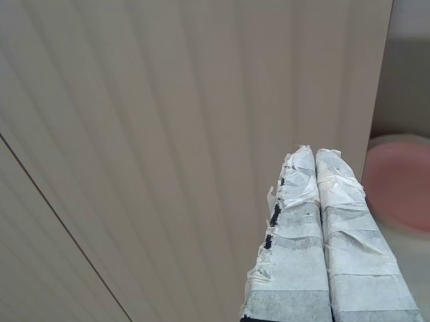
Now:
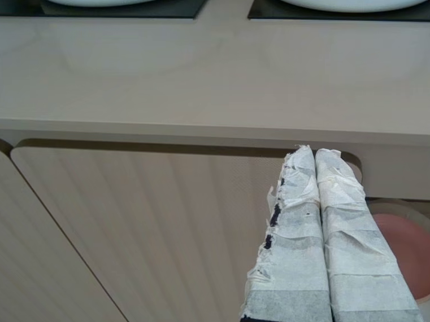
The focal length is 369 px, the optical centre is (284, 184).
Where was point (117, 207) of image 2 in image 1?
[53, 73]
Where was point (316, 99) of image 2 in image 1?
out of view
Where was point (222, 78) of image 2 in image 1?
out of view
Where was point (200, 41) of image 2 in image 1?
out of view
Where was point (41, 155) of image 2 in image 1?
out of view
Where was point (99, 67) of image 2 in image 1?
out of view
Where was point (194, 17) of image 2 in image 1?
out of view
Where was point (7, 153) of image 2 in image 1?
out of view
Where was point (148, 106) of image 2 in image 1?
out of view
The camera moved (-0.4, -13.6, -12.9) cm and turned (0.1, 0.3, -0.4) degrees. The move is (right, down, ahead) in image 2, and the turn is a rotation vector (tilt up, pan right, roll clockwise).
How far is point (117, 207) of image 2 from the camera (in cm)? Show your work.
Match in image 1: (53, 73)
Lens distortion: small
Corrected for the turn = (53, 73) rotated by (-0.1, -0.3, 0.4) degrees = (51, 72)
Shift in y = 72 - 207 = -135 px
Pixels from centre = 72 - 184 = -112 px
Depth = (focal length × move down - pixels from centre × move ahead) / shift = (369 × (-13.6) - (-112) × (-12.9)) / (-135) = (-5018.4 - 1444.8) / (-135) = -6463.2 / (-135) = 47.9 cm
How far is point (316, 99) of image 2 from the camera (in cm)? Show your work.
Match in image 1: out of view, so can't triangulate
Depth ≈ 40.1 cm
